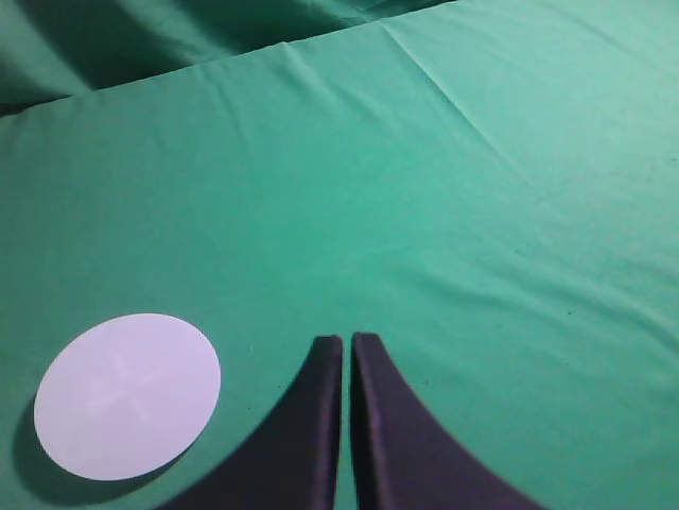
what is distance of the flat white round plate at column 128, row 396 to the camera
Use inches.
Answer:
About 14.0 inches
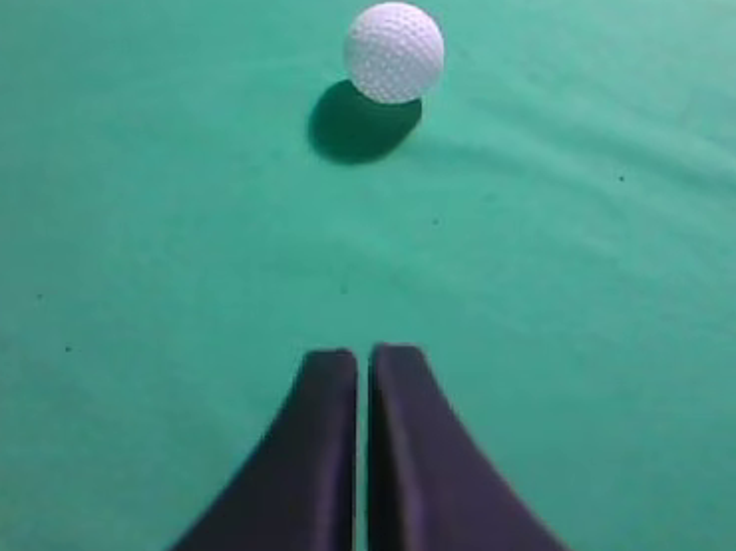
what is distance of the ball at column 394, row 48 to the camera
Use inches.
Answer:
About 14.2 inches
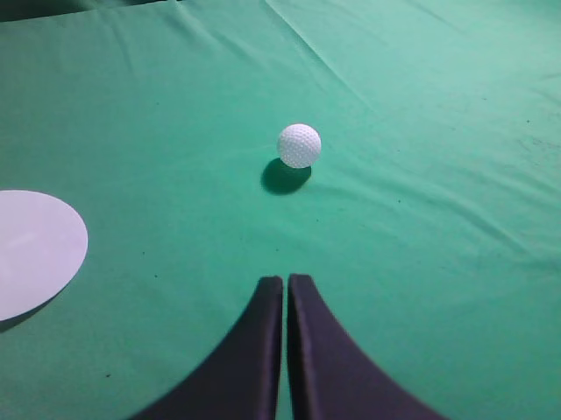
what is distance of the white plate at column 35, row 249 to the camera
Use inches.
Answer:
About 12.5 inches
